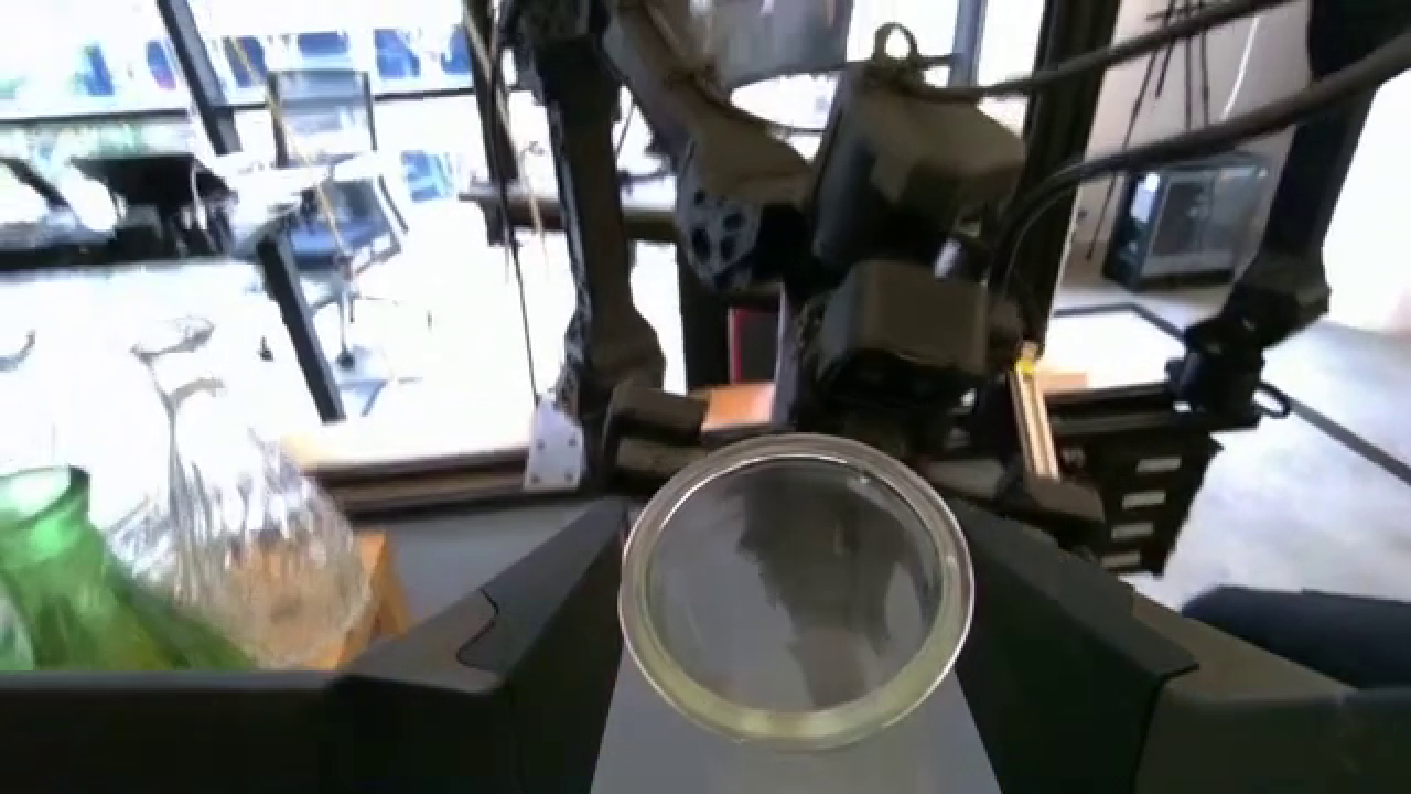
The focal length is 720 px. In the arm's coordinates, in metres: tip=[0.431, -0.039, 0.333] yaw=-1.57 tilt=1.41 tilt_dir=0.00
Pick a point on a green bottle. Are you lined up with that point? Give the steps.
Green bottle: pixel (104, 627)
Where the gripper would land, going straight down: (778, 529)
Gap right in the image ≈ -0.199 m
Gap up in the image ≈ 0.070 m, ignoring height (the point only appears below the landing spot because of the viewpoint)
Image right, in the arm's axes = (cos(yaw), sin(yaw)) = (cos(-1.57), sin(-1.57)) = (0.001, -1.000)
Image up, in the arm's axes = (-sin(yaw), cos(yaw)) = (1.000, 0.001)
Move = gap right · image right + gap up · image up = -0.199 · (0.001, -1.000) + 0.070 · (1.000, 0.001) = (0.070, 0.199) m
Goal = tip + move = (0.431, -0.039) + (0.070, 0.199) = (0.501, 0.160) m
Distance to move = √(0.070² + 0.199²) = 0.211 m
Lined up (within 0.02 m)? 0.211 ≥ 0.02, so no
